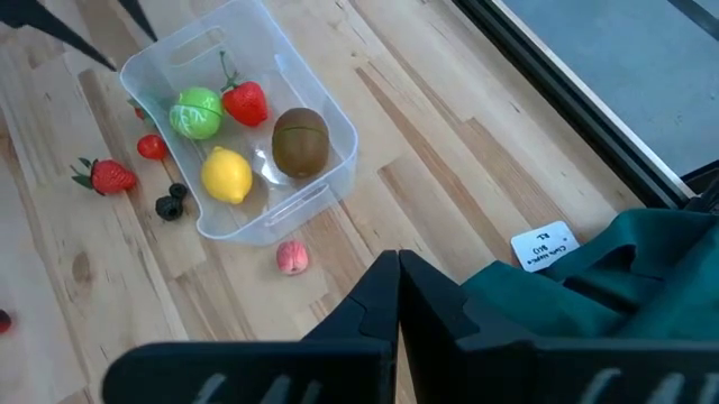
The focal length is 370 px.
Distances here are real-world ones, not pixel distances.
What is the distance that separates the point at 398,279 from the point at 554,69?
0.38m

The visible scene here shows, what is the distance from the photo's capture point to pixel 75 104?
0.41 m

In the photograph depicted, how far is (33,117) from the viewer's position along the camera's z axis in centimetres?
41.3

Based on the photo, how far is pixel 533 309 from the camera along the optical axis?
0.27m

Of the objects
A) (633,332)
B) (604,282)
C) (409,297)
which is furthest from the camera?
(604,282)

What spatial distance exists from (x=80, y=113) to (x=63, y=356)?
25.9cm

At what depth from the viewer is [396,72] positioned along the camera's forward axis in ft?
1.32

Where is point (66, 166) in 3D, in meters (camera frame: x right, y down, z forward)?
(-0.319, -0.040, 0.389)

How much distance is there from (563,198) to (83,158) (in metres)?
0.49

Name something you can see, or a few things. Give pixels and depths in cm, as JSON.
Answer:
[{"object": "green ball", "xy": [197, 113], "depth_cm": 35.6}, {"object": "pink fruit", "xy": [292, 258], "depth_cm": 32.7}, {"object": "yellow lemon", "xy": [227, 176], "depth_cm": 33.4}, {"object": "brown kiwi", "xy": [300, 140], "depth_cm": 33.2}, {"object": "strawberry", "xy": [246, 103], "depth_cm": 36.2}]

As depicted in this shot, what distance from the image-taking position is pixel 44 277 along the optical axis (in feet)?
1.15

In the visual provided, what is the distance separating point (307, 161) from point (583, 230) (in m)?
0.26

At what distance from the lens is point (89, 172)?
386 millimetres

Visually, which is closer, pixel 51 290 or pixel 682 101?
pixel 51 290

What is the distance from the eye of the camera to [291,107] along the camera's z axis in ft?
1.29

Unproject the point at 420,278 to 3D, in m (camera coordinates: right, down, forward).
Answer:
(0.013, 0.017, 0.084)

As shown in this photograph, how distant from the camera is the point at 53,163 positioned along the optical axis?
0.39 meters
